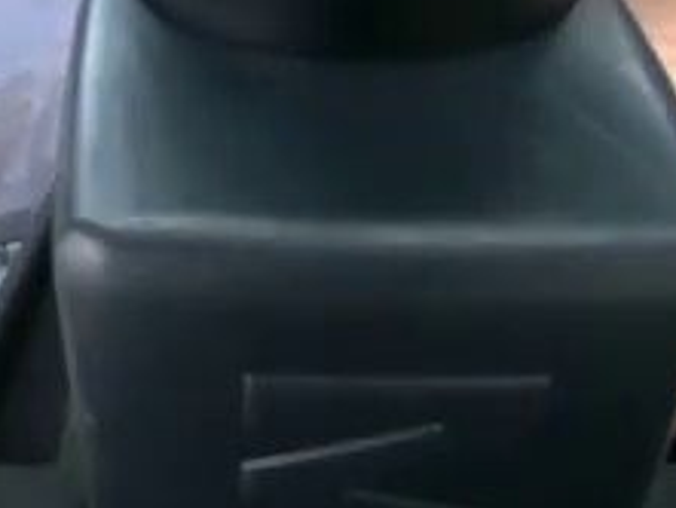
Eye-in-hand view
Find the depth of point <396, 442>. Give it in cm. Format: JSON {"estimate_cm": 6.2}
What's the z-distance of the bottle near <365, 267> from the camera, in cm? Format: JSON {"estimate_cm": 5.4}
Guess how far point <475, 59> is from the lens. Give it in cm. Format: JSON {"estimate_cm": 6.4}
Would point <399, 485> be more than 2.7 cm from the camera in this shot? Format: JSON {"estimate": true}
